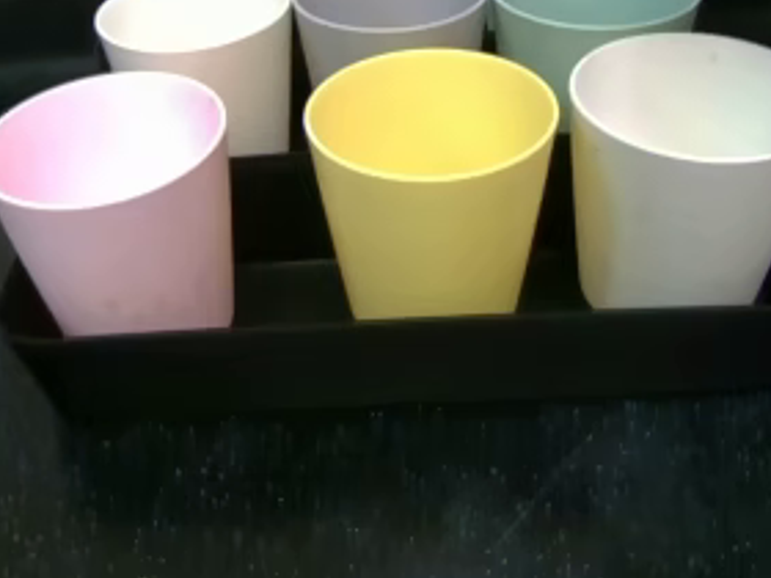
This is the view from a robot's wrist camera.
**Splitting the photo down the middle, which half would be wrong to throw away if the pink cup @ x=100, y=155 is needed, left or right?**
left

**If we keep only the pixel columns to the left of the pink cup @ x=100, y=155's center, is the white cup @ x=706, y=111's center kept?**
no

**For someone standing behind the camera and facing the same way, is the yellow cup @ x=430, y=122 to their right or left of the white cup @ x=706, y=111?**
left

